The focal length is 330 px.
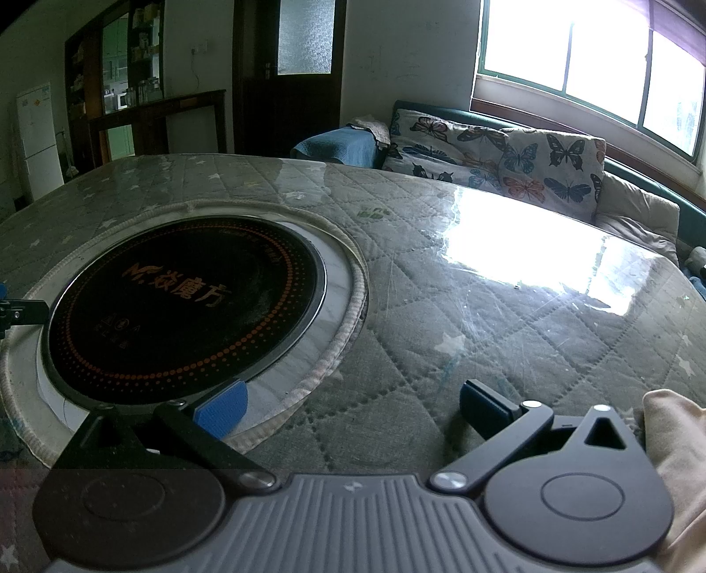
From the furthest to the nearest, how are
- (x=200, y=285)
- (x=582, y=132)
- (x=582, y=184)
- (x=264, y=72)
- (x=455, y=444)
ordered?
(x=264, y=72) → (x=582, y=132) → (x=582, y=184) → (x=200, y=285) → (x=455, y=444)

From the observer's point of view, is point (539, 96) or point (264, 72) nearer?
point (539, 96)

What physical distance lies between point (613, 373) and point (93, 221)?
554 mm

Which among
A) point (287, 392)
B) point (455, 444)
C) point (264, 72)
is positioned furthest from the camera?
point (264, 72)

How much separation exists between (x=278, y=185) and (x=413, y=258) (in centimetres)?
22.4

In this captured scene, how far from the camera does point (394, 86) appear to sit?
160.6 centimetres

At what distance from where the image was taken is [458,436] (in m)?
0.14

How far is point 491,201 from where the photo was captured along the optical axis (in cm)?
39.9

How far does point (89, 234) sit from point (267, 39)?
8.154 ft

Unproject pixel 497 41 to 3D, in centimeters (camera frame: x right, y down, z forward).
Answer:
(103.7, -195.6, 165.9)

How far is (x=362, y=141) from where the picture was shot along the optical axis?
1309 millimetres

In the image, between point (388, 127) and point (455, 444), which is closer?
point (455, 444)

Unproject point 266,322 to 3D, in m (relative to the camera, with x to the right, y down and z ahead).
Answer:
(-0.056, 0.010, 0.197)

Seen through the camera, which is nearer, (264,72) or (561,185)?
(561,185)

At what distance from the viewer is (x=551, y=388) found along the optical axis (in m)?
0.16

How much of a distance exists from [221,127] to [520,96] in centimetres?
221.4

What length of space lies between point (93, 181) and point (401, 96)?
5.618ft

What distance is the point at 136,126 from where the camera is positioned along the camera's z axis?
2156 mm

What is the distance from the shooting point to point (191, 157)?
53.1 centimetres

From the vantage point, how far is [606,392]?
15.8 cm

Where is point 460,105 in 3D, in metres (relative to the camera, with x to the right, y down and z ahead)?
(0.591, -1.149, 1.558)

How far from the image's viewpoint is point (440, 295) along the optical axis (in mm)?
225

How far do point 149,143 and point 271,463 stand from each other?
3096 millimetres
